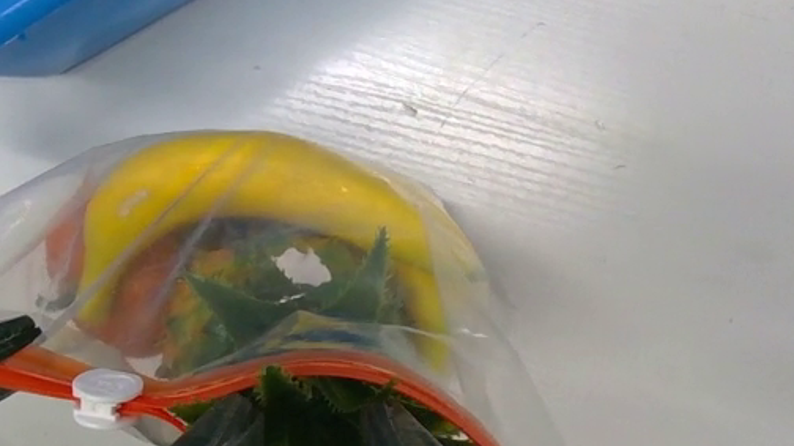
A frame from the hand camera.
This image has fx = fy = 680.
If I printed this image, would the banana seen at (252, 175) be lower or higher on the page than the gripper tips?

higher

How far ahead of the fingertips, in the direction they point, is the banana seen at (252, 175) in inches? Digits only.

4.4

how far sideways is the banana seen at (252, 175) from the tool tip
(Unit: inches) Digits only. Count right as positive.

-0.8

